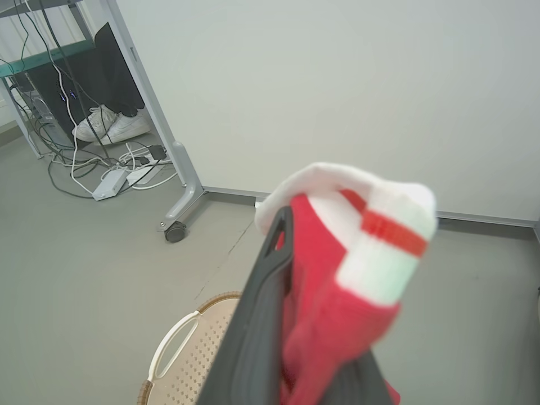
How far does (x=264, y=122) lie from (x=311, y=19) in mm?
250

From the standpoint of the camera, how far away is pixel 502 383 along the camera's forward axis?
409 mm

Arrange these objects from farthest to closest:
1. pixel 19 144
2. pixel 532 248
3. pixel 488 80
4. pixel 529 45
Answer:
pixel 19 144
pixel 532 248
pixel 488 80
pixel 529 45

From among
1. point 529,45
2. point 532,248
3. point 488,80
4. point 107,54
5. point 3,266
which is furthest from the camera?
point 107,54

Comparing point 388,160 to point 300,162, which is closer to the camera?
point 388,160

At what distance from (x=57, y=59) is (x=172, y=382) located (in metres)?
1.50

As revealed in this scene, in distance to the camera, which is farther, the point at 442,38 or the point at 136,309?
the point at 136,309

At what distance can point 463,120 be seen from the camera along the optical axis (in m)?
0.48

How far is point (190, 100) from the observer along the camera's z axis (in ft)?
2.40

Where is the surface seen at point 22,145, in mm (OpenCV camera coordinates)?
(-1731, -400, 2017)

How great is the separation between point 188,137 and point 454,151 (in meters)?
0.69

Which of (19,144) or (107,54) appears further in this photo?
(19,144)

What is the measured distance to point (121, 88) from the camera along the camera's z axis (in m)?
1.48

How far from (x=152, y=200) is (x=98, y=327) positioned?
508 mm

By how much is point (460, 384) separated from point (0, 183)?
2.13 m

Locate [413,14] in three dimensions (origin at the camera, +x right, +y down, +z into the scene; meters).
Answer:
(0.234, -0.309, 0.420)

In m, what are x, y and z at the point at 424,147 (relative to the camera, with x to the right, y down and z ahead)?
(0.325, -0.116, 0.549)

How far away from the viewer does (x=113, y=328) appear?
67.4 centimetres

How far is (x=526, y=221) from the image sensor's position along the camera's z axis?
1.816 feet

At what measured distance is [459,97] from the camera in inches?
18.27

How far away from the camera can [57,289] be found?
815mm

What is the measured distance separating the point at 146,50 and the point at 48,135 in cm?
130.6

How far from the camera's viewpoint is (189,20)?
0.59 m
